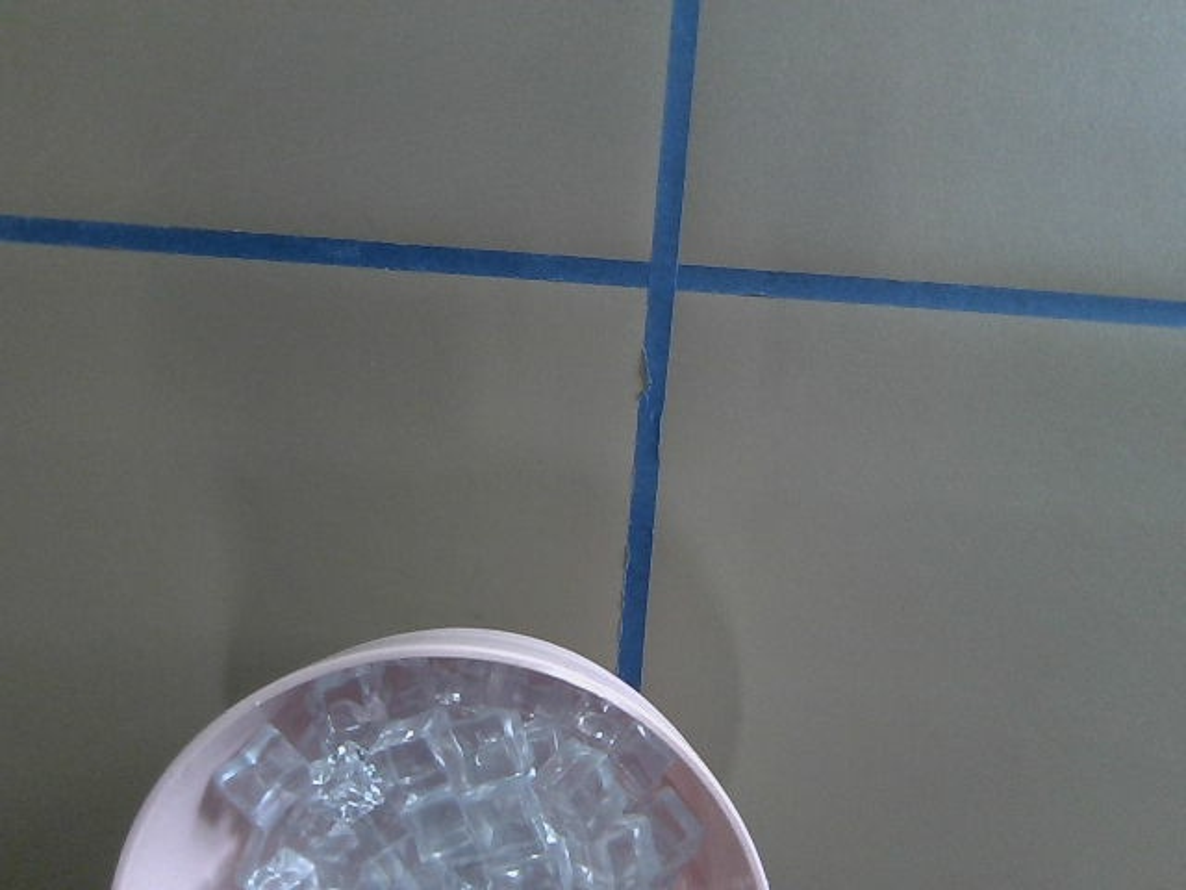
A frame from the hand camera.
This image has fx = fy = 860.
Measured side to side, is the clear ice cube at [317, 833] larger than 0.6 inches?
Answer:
yes
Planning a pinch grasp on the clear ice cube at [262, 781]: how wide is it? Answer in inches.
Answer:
1.0 inches
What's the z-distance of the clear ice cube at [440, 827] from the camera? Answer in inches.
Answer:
11.4 inches
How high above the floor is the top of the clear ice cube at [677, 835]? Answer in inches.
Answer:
2.4 inches
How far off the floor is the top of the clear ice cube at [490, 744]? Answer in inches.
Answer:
2.5 inches
